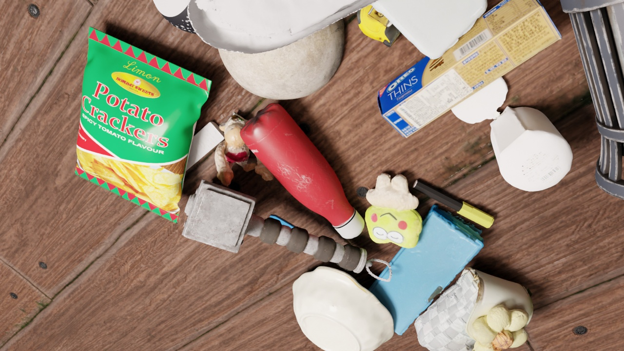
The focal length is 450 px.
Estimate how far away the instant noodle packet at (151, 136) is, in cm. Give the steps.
Edges: (151, 54), (115, 193)
Real size ≈ 21.8 cm
Size in pixels = sqrt((151 - 115)^2 + (193 - 54)^2) = 144 px
Depth = focal length * real size / size in pixels = 450 * 21.8 / 144 = 68.1 cm
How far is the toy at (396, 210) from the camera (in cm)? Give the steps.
Edges: (402, 174), (402, 247)
Real size ≈ 10.8 cm
Size in pixels = 247 - 174 = 73 px
Depth = focal length * real size / size in pixels = 450 * 10.8 / 73 = 66.6 cm
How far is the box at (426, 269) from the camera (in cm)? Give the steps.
Edges: (476, 227), (395, 333)
Real size ≈ 21.3 cm
Size in pixels = sqrt((476 - 395)^2 + (333 - 227)^2) = 133 px
Depth = focal length * real size / size in pixels = 450 * 21.3 / 133 = 72.1 cm
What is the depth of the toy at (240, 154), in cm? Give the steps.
Edges: (234, 112), (267, 180)
Real size ≈ 11.4 cm
Size in pixels = sqrt((267 - 234)^2 + (180 - 112)^2) = 76 px
Depth = focal length * real size / size in pixels = 450 * 11.4 / 76 = 67.5 cm
